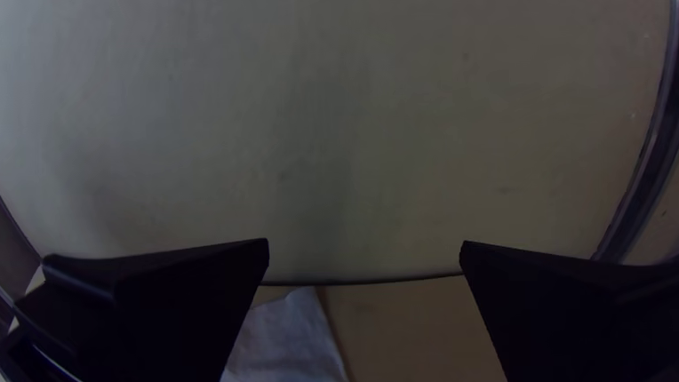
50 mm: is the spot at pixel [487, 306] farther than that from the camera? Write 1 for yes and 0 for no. 1
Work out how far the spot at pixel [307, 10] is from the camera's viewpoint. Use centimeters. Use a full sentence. Along the camera's viewing axis, the spot at pixel [307, 10] is 22.5 cm out.
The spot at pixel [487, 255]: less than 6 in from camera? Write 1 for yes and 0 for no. 1
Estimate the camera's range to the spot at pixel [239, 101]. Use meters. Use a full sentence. The distance between the lens and the spot at pixel [239, 101] is 0.283 m.
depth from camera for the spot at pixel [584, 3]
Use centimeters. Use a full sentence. The range from the camera to the spot at pixel [584, 3] is 17.8 cm.
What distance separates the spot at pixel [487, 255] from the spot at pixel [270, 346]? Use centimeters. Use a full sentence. Between the spot at pixel [487, 255] and the spot at pixel [270, 346], the distance is 36.2 cm.
